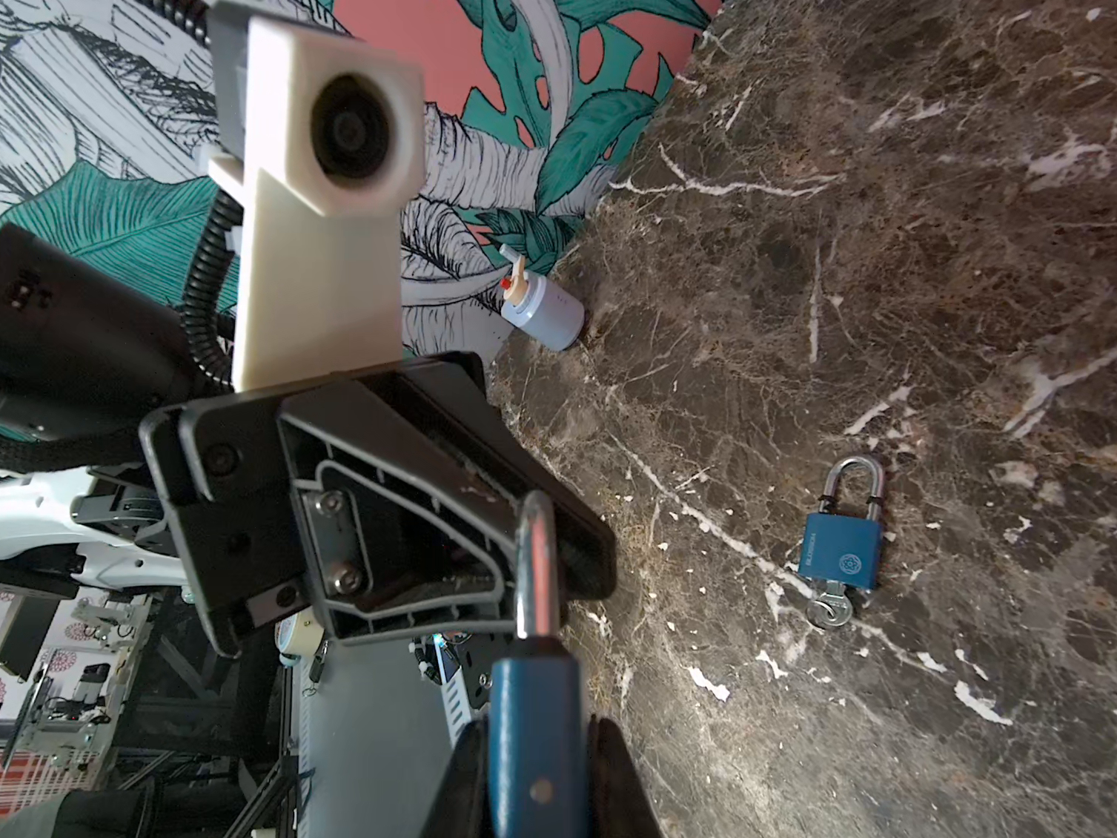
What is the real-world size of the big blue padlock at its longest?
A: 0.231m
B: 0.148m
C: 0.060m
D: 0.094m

D

